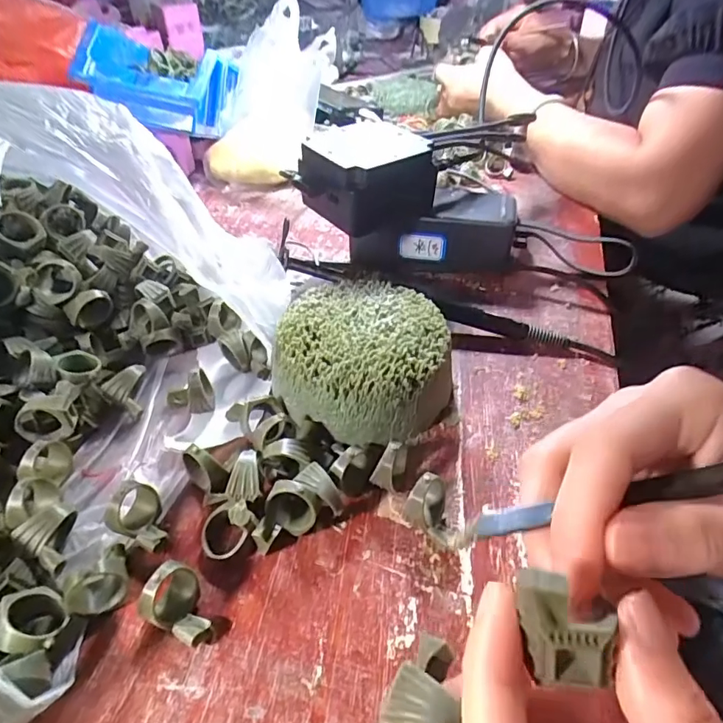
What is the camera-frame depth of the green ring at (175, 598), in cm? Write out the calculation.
Opposite edges: (141, 590), (213, 633)
Physical size across the line of sight ≈ 3.5 cm
Size in pixels = √((213 - 141)² + (633 - 590)²) = 84 px
Focal length ≈ 500 px
Depth = focal length × physical size / size in pixels = 500 × 3.5 / 84 = 20.8 cm
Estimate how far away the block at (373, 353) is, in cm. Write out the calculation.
Opposite edges: (271, 364), (451, 364)
Physical size across the line of sight ≈ 11.0 cm
Size in pixels = 451 - 271 = 180 px
Depth = focal length × physical size / size in pixels = 500 × 11.0 / 180 = 30.6 cm
